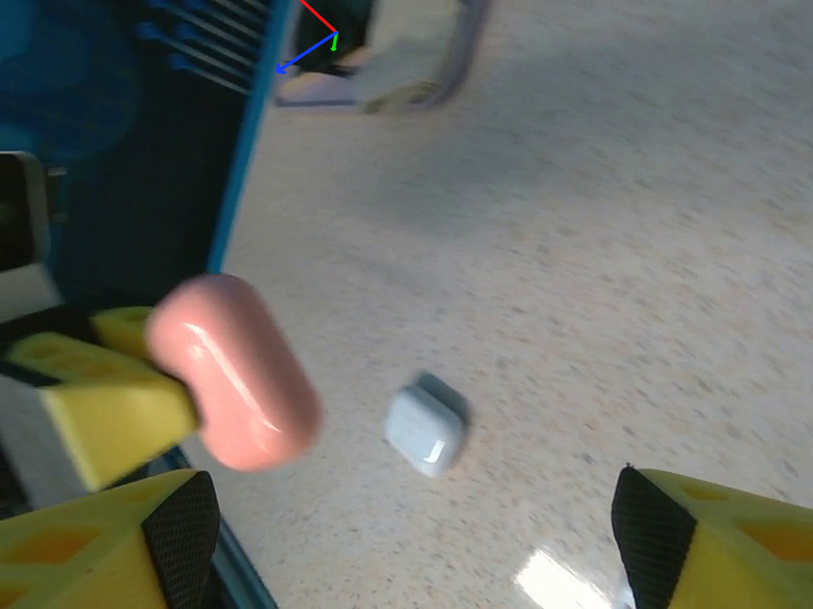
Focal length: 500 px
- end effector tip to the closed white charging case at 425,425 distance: 21.9 centimeters
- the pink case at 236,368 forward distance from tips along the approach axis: 4.4 centimeters
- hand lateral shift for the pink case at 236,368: left: 4.8 centimeters
